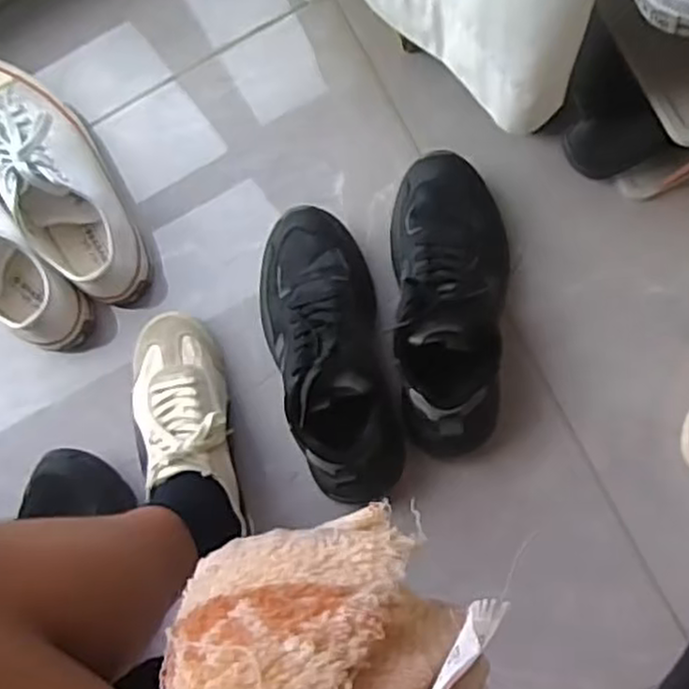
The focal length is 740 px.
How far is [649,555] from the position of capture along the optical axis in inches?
29.07

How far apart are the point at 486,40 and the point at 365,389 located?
315 millimetres

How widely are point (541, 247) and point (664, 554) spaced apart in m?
0.35

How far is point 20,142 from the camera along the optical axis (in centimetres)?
80.8

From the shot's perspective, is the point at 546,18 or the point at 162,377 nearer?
the point at 546,18

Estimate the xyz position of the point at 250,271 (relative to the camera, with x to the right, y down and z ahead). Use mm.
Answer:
(-99, -77, 814)

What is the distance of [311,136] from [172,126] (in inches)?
6.06

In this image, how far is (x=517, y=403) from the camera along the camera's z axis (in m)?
0.78

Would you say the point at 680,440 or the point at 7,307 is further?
the point at 7,307

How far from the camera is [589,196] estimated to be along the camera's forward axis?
0.79 meters

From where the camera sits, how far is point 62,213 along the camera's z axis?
0.85 metres

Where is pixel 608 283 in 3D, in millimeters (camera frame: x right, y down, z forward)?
(286, -65, 787)

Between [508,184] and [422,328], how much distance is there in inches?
8.17

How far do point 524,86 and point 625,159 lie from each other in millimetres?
241

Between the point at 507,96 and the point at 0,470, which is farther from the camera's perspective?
the point at 0,470

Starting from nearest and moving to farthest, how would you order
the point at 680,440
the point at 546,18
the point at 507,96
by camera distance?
the point at 546,18 < the point at 507,96 < the point at 680,440

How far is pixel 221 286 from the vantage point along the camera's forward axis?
2.706 feet

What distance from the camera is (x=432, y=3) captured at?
2.145 feet

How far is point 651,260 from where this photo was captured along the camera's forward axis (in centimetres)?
78.3

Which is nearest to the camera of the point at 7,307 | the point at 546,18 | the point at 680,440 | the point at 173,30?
the point at 546,18

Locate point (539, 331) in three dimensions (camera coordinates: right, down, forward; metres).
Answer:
(0.210, -0.013, 0.784)

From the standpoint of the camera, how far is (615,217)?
786mm

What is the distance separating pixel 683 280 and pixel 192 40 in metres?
0.72
